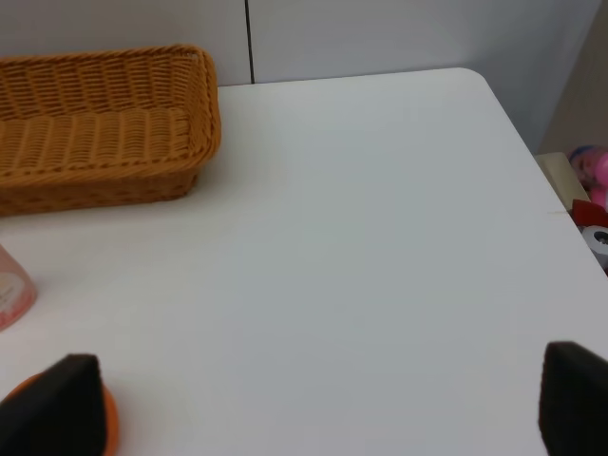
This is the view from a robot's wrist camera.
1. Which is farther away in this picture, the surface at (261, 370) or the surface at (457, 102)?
The surface at (457, 102) sits farther back.
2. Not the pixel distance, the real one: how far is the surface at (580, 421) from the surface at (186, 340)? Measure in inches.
Somewhere around 14.3 inches.
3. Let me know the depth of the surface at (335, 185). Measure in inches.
21.9 inches or so.
